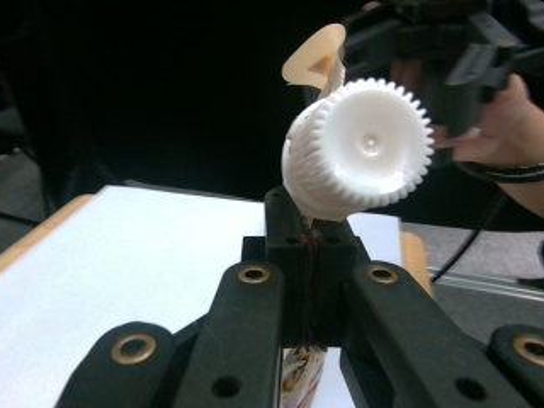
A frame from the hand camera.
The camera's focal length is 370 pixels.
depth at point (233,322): 6.1 cm
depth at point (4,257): 51.3 cm
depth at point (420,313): 6.3 cm
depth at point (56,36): 122.5 cm
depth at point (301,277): 8.0 cm
